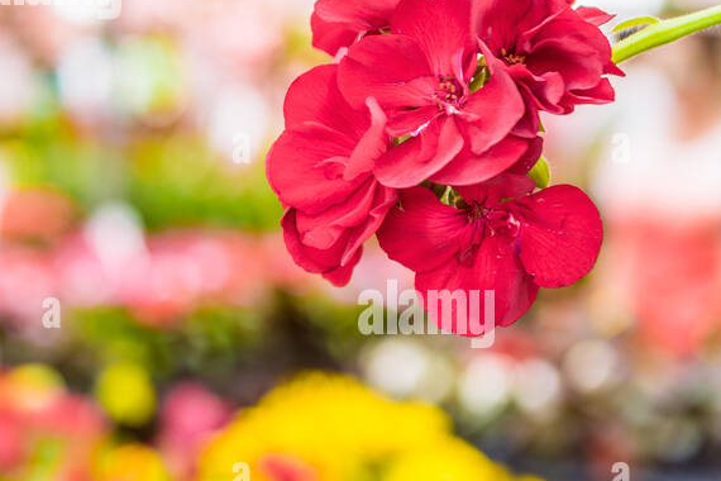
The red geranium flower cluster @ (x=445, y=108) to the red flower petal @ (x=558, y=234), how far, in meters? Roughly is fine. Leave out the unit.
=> 0.04
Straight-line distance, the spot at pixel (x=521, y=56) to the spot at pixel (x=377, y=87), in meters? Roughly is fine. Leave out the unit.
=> 0.03
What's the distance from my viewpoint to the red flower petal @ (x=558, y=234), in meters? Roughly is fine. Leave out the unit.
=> 0.51
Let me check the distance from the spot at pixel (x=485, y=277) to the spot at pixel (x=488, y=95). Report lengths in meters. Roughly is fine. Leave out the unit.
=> 0.04
